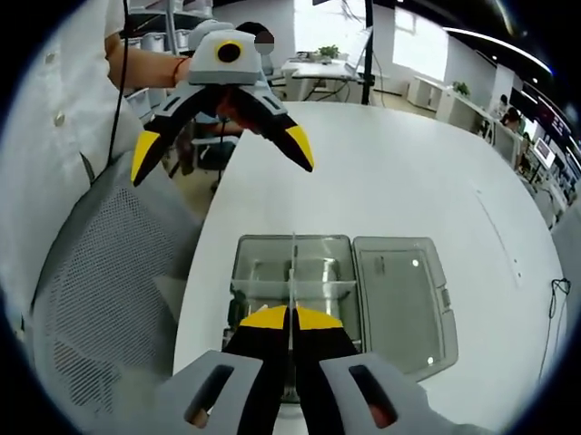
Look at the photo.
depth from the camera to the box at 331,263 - 22 cm
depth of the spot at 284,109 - 18 cm
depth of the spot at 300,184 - 31 cm
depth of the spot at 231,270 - 22 cm
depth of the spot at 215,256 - 23 cm
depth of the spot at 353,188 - 30 cm
